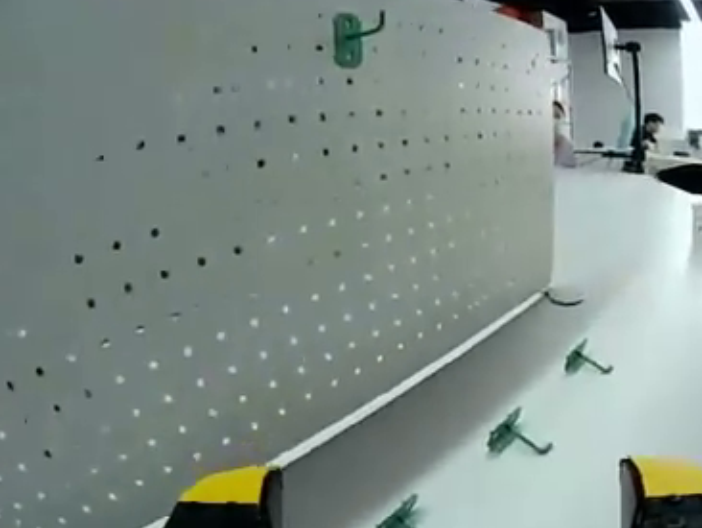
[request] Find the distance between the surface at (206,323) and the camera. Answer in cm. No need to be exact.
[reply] About 26 cm
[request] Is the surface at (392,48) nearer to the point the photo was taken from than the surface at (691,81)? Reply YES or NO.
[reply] YES
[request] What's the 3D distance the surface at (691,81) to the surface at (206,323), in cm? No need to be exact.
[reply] About 579 cm
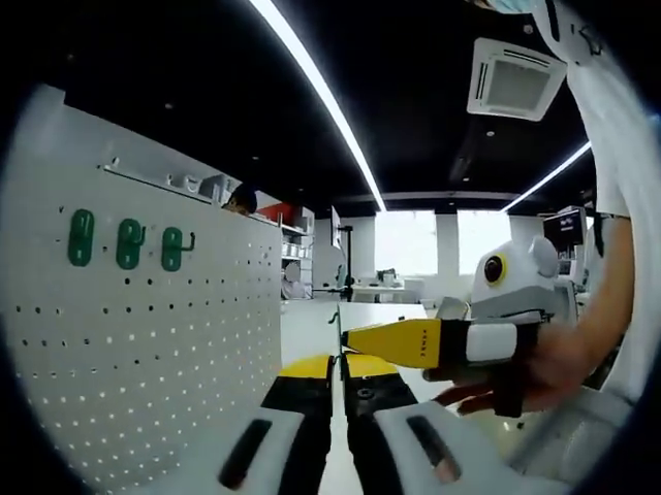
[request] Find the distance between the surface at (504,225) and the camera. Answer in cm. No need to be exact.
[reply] About 465 cm
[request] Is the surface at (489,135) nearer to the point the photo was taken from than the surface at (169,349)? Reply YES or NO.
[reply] NO
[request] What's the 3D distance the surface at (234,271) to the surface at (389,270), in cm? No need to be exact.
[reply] About 408 cm
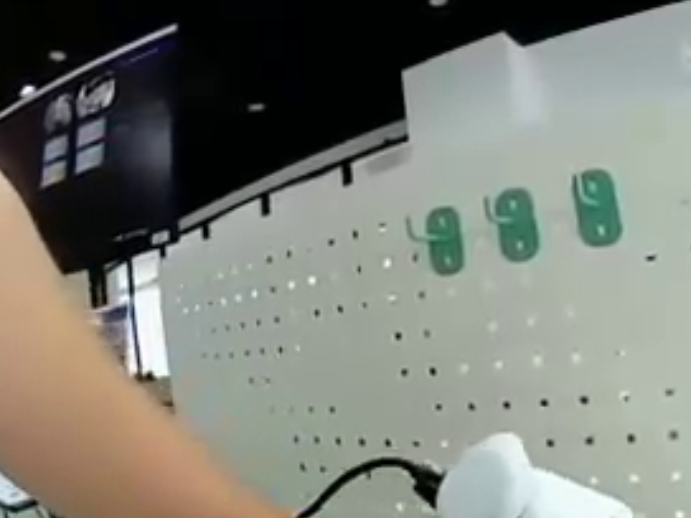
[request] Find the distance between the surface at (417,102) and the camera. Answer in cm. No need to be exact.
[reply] About 316 cm
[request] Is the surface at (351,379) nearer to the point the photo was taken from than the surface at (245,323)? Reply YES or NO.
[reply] YES
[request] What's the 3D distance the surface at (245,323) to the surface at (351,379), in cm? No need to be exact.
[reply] About 14 cm
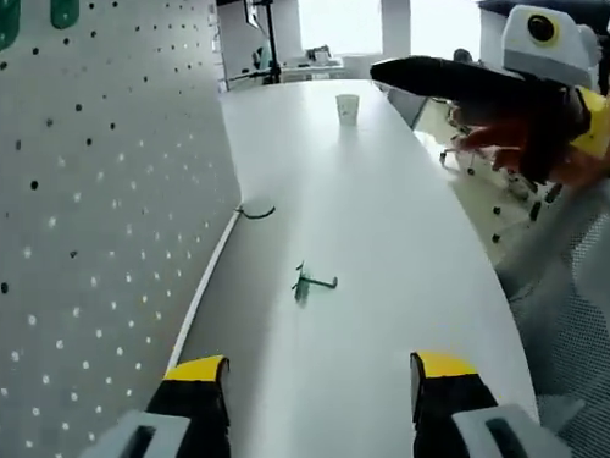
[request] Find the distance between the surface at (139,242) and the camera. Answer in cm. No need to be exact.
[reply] About 18 cm
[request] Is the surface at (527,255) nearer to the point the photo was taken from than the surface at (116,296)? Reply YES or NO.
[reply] NO
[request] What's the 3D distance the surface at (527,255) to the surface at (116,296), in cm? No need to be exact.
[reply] About 40 cm
